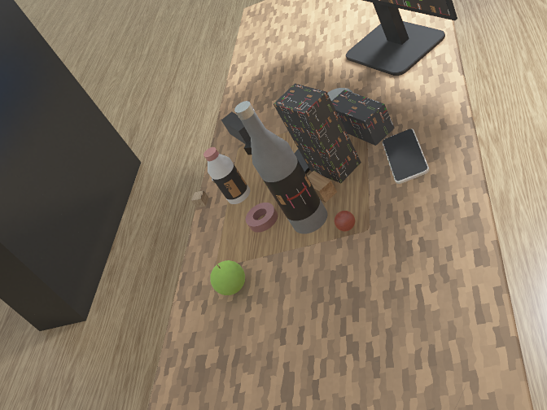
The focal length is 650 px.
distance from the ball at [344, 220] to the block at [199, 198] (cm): 41
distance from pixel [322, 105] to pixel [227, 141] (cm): 45
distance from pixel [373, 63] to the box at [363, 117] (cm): 29
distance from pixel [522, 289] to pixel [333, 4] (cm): 97
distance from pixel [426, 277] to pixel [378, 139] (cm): 39
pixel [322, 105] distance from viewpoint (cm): 126
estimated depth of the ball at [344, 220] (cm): 122
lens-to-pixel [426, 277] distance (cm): 109
